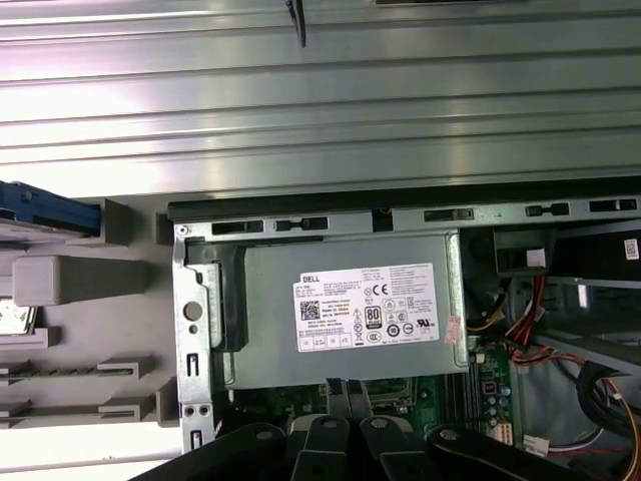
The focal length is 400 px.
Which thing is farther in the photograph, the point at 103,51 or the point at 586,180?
the point at 103,51

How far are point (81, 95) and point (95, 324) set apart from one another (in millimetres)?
218

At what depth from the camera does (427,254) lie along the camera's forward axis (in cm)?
21.8

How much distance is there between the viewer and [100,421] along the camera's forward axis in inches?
13.38

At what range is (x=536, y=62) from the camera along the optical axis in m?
0.39

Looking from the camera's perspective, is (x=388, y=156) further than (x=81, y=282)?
Yes

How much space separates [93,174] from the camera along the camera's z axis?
37.4 cm

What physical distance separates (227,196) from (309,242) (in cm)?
18.6

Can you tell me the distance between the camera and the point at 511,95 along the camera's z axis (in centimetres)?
38.9

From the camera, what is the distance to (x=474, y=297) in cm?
36.7

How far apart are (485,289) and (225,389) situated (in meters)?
0.26

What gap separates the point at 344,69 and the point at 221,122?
0.13 meters

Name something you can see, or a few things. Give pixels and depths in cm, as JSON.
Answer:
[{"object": "grey holder rack", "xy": [70, 276], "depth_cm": 23.7}, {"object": "disk", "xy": [45, 214], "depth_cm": 26.4}]

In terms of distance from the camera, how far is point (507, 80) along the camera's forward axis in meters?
0.39

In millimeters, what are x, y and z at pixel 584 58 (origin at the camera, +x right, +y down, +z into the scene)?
(265, -188, 393)

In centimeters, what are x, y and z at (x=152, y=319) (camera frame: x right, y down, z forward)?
(-15.4, 6.7, 36.1)

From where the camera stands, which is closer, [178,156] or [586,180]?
[586,180]

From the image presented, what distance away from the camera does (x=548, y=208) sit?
0.21m
